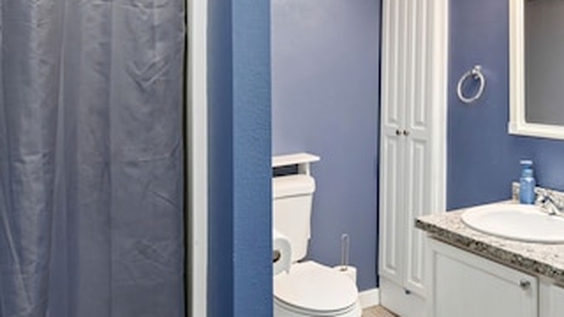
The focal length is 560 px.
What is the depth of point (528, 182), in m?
2.385
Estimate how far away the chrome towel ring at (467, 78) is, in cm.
275.8
